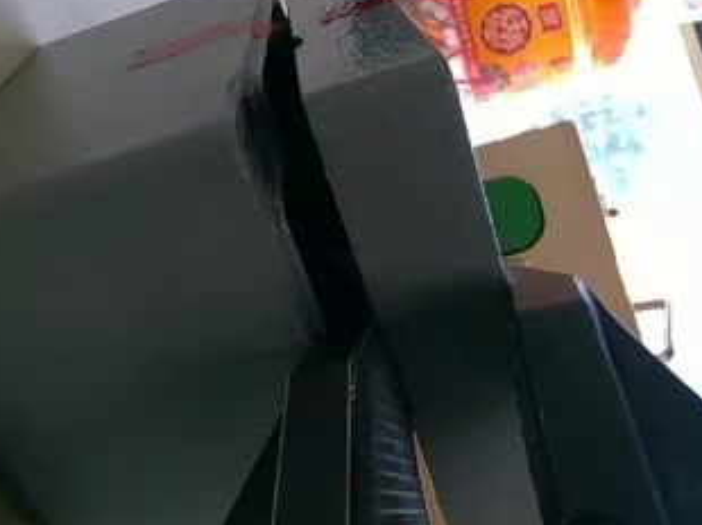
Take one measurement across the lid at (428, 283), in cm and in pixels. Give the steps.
Actual span ≈ 1.4 cm
Opposite edges: (372, 302), (501, 260)
Apparent span = √((501 - 372)² + (302 - 260)²) = 136 px
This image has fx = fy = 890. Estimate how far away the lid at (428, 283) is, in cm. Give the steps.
Depth = focal length × actual span / apparent span = 890 × 1.4 / 136 = 9.2 cm
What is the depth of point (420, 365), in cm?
9.9
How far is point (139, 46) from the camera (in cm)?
11.6
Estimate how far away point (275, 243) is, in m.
0.09
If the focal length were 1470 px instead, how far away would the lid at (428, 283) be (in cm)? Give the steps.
Depth = focal length × actual span / apparent span = 1470 × 1.4 / 136 = 15.1 cm
